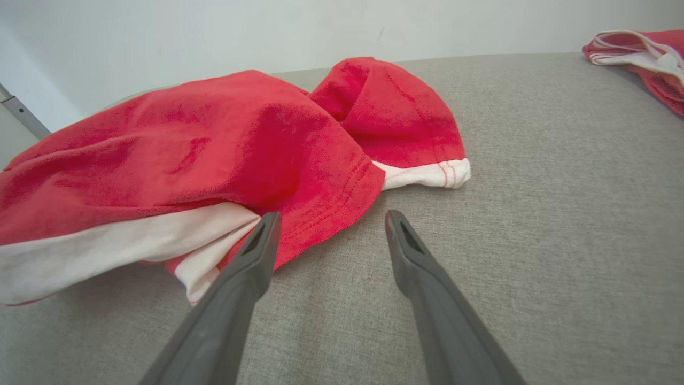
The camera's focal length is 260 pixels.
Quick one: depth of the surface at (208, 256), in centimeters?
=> It's about 15.1 centimeters away.
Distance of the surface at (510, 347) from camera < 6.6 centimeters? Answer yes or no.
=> No.
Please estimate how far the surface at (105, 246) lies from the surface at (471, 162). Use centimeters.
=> I get 22.3 centimeters.
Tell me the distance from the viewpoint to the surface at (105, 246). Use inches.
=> It's about 5.2 inches away.
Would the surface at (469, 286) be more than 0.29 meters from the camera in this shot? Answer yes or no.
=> No.
